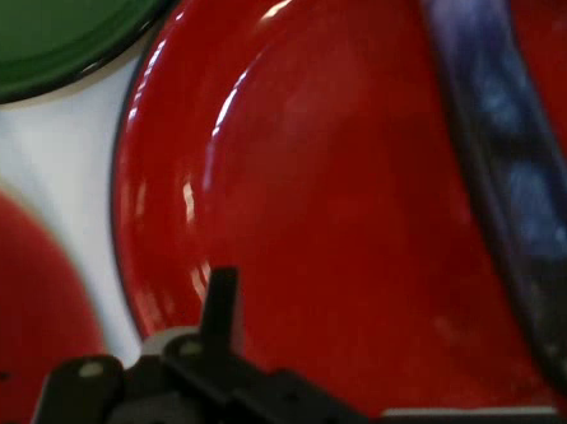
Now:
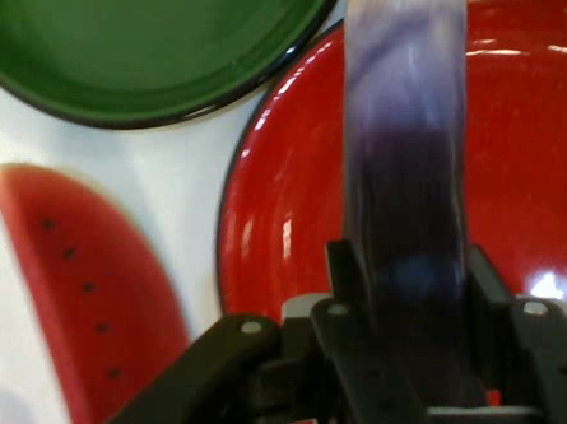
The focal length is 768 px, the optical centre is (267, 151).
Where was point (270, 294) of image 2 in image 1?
[175, 266]
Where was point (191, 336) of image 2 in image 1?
[100, 323]
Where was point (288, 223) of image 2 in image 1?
[188, 185]
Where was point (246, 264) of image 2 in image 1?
[144, 236]
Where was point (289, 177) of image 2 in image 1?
[188, 137]
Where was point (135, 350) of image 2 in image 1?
[29, 346]
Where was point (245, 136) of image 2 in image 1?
[128, 96]
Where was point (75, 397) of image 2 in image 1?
out of view
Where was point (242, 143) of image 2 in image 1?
[126, 104]
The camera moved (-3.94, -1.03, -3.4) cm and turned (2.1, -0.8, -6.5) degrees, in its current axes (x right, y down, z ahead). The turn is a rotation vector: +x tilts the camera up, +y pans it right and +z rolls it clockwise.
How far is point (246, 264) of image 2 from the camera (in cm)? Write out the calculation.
Same point in image 1: (144, 236)
Lens distortion: small
Without the rotation = (144, 236) rotated by (-2.1, 0.8, 6.5) degrees = (144, 250)
Shift in x = 144 - 246 = -102 px
Pixels from centre = 144 - 267 = -123 px
Depth = (focal length × move right - pixels from centre × move ahead) / shift = (768 × (-3.94) - (-123) × (-3.4)) / (-102) = (-3025.92 - 418.2) / (-102) = -3444.12 / (-102) = 33.8 cm
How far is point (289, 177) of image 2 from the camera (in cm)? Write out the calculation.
Same point in image 1: (188, 137)
Lens distortion: small
Without the rotation = (188, 137) rotated by (-2.1, 0.8, 6.5) degrees = (199, 157)
Shift in x = 199 - 289 = -90 px
Pixels from centre = 199 - 267 = -68 px
Depth = (focal length × move right - pixels from centre × move ahead) / shift = (768 × (-3.94) - (-68) × (-3.4)) / (-90) = (-3025.92 - 231.2) / (-90) = -3257.12 / (-90) = 36.2 cm
